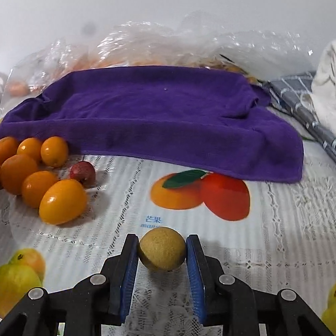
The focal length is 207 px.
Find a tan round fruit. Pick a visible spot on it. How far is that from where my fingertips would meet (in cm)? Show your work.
Where the fingertips would meet: at (164, 245), depth ~ 12.9 cm
Tan round fruit: at (162, 248), depth ~ 10.4 cm
Forward = object depth - fingertip depth = 10.4 - 12.9 = -2.5 cm
Right of the fingertips ~ -0.1 cm
Down from the fingertips ~ -0.5 cm
Total distance = sqrt(forward**2 + right**2 + down**2) = sqrt((-2.5)**2 + (-0.1)**2 + (-0.5)**2) = 2.6 cm
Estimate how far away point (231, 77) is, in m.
0.29
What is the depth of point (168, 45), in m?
0.34
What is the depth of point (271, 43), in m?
0.25
